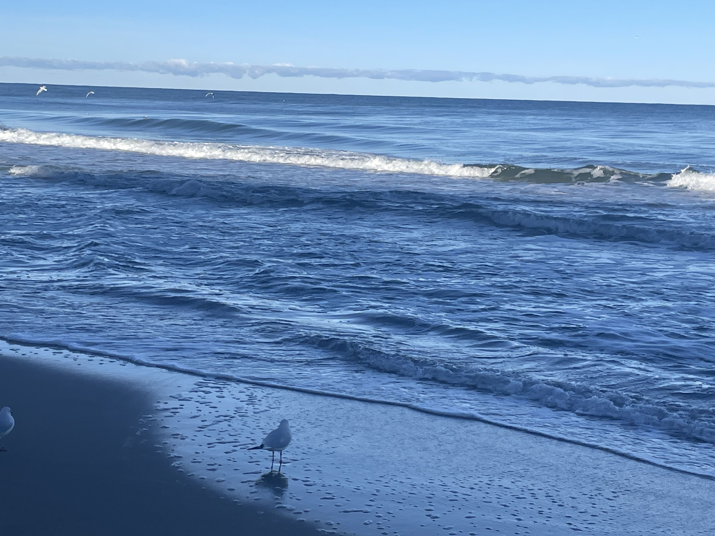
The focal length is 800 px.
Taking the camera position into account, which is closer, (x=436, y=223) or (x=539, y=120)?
(x=436, y=223)

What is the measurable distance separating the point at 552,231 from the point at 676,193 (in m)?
8.18

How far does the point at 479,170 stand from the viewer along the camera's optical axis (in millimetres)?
25426

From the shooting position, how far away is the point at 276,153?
2926cm

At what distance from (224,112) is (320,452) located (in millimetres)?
62407

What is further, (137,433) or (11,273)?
(11,273)

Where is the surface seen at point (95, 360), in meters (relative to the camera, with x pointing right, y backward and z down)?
(-2.31, -6.99, 0.81)

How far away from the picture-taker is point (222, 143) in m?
34.0

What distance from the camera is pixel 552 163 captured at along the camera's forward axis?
1131 inches

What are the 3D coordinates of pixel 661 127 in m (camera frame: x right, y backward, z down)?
(21.84, -58.08, -10.16)

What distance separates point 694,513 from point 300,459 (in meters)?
2.44

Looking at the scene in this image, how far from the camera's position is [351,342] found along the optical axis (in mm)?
7732

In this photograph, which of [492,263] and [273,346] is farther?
[492,263]

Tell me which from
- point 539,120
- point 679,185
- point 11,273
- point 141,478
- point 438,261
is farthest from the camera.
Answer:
point 539,120

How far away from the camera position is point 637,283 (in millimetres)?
11077

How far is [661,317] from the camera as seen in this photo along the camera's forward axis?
9.21 meters

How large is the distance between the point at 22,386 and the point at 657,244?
37.6 ft

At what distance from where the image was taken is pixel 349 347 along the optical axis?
7.66m

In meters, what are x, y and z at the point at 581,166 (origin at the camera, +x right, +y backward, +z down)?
(7.70, -27.79, -3.52)

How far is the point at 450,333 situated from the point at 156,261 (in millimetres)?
4793

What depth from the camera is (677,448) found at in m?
5.94

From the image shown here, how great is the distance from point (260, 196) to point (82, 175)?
5744 millimetres

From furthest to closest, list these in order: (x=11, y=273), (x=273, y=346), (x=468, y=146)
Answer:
(x=468, y=146) > (x=11, y=273) > (x=273, y=346)
